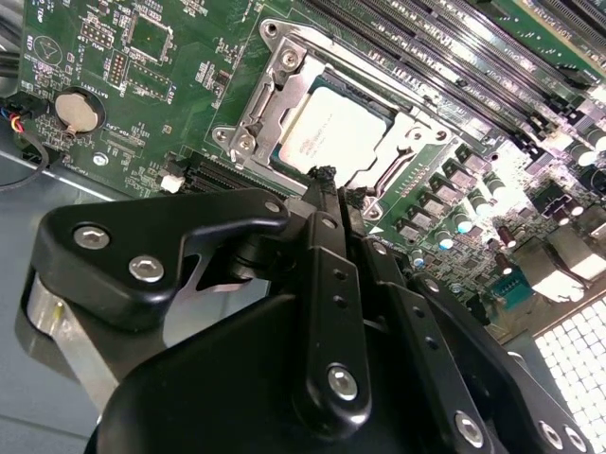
Operator: If you measured from the camera, would point [434, 95] or point [548, 31] be closer? Answer in a sentence.
Robot: Point [548, 31] is closest.
Operator: Check whether point [66, 427] lies at a greater depth than point [419, 202]. (yes/no)
Robot: no
Operator: For my depth test, please say which of point [40, 40] and point [546, 387] is the farther object. Answer in a sentence.
Robot: Point [546, 387] is farther.
Operator: Camera-to-point [241, 172] range? No need to be exact. Tell me briefly.
Robot: Looks like 8 in.
Operator: Now find how far point [419, 202] is from point [434, 95]. No need to be exact. Tell me briefly.
Robot: Best guess: 2 in.
